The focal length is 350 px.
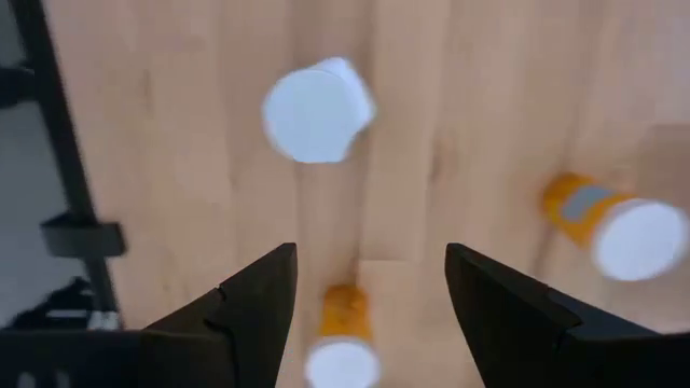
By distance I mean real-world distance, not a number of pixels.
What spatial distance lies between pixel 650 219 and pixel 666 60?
10.7 cm

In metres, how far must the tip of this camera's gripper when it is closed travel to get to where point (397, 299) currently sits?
0.18

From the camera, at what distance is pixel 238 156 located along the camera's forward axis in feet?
0.78

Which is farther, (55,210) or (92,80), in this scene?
(55,210)

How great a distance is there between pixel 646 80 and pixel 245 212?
0.27 metres

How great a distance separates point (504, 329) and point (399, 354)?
0.24 m

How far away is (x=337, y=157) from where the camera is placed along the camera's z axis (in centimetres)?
15.2

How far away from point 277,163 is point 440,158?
10.9cm

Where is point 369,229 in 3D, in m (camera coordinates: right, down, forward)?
(0.019, 0.024, 0.253)

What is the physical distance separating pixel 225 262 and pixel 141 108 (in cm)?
12.2

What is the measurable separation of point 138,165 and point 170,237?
0.187 ft

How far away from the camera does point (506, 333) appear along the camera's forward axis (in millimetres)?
74

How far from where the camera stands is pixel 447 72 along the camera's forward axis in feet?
0.70

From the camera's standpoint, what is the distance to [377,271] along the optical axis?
0.26 meters

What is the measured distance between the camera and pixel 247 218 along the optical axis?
25.2 centimetres

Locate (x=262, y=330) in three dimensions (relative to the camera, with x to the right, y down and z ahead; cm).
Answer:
(-1.7, 2.8, 7.3)

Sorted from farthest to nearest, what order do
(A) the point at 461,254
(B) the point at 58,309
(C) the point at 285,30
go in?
(B) the point at 58,309, (C) the point at 285,30, (A) the point at 461,254

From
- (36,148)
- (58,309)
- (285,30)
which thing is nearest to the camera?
(285,30)

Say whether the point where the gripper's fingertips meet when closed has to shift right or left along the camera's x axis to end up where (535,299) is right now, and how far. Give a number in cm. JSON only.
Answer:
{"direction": "right", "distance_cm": 2.8}

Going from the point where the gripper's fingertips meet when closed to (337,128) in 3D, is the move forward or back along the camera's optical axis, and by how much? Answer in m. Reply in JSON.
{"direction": "forward", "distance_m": 0.037}

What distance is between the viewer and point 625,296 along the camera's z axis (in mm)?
266

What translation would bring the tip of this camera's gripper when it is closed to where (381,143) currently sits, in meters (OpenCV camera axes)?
(0.015, -0.053, 0.122)

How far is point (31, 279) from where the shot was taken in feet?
0.90

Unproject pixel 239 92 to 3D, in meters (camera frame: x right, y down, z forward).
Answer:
(-0.065, -0.066, 0.222)

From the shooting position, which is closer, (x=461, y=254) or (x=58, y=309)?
(x=461, y=254)

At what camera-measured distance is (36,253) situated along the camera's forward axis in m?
0.27
